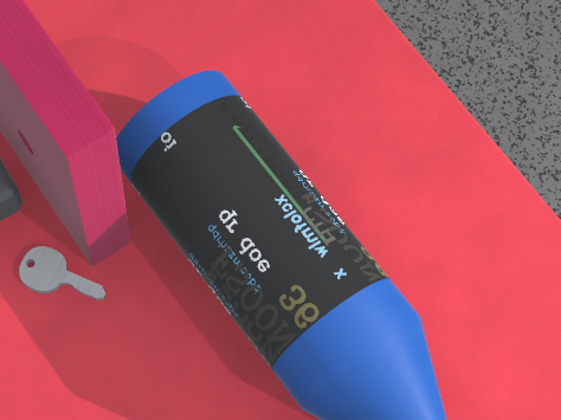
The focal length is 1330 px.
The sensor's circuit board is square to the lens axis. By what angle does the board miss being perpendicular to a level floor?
69 degrees

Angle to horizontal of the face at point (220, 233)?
38 degrees

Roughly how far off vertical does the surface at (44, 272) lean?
90 degrees

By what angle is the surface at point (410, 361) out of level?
35 degrees

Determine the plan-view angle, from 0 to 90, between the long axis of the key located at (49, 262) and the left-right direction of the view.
23 degrees

